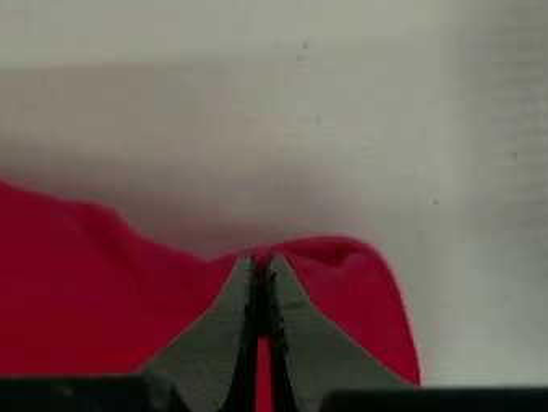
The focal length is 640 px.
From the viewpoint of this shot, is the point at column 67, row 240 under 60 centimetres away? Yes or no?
Yes.
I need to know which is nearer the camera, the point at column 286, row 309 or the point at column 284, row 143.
The point at column 286, row 309.
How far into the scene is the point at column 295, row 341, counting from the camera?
9.4 centimetres.
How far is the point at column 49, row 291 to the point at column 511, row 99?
28.2 centimetres.
